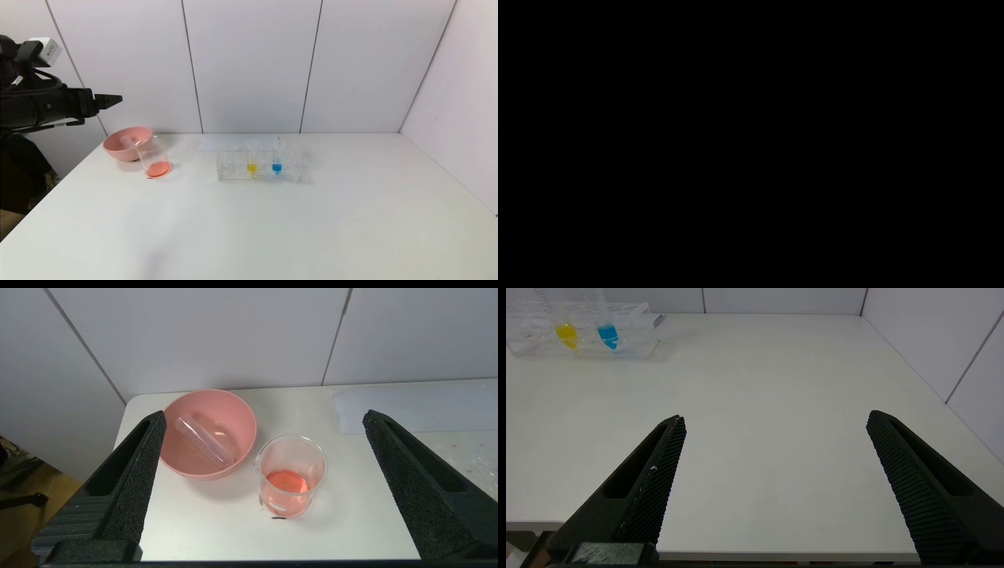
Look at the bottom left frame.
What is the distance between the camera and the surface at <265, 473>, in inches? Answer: Close to 15.0in.
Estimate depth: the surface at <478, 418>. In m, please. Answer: It's 0.437m away.
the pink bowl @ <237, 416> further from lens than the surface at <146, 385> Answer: No.
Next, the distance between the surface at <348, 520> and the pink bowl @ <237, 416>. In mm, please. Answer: My estimate is 227mm.
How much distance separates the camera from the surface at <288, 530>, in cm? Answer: Estimated at 35.7cm.
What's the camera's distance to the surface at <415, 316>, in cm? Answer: It's roughly 37.9cm from the lens.
